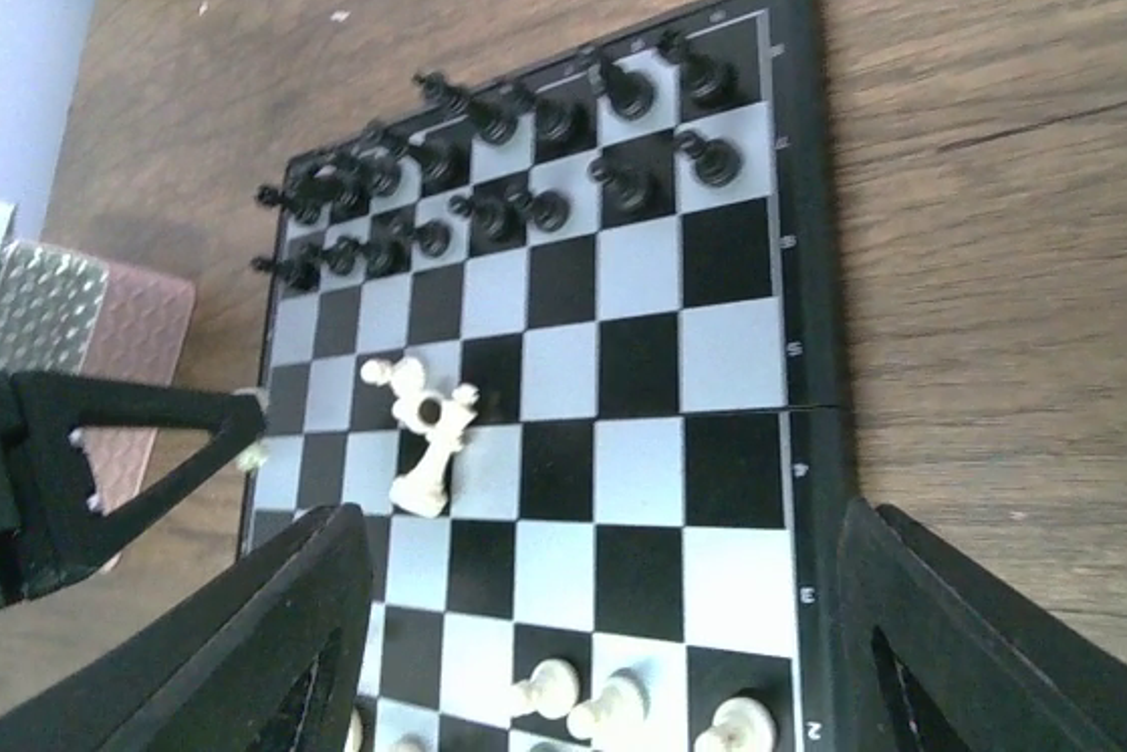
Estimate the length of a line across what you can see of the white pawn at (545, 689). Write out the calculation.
Actual size ≈ 2.0 cm
Edge pixels: (511, 689), (579, 689)
Apparent size = 579 - 511 = 68 px
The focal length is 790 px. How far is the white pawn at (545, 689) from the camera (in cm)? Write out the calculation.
Depth = focal length × actual size / apparent size = 790 × 2.0 / 68 = 23.2 cm
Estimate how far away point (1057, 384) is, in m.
0.196
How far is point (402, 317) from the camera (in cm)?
32.4
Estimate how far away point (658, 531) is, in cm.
23.3
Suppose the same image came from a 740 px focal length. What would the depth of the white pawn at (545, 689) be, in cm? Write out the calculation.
Depth = focal length × actual size / apparent size = 740 × 2.0 / 68 = 21.8 cm
